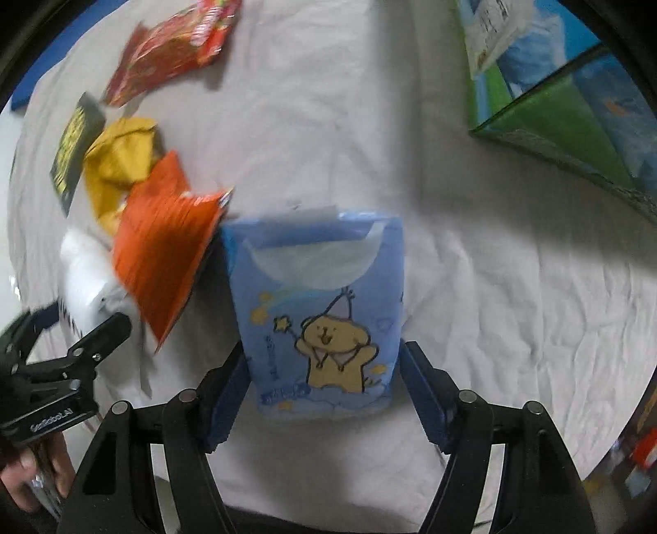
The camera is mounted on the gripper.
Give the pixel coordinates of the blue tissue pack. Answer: <320, 320>
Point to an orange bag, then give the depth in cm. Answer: <164, 242>, 9.9 cm
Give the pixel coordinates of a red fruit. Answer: No red fruit visible.
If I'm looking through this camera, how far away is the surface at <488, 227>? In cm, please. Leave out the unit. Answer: 9.9
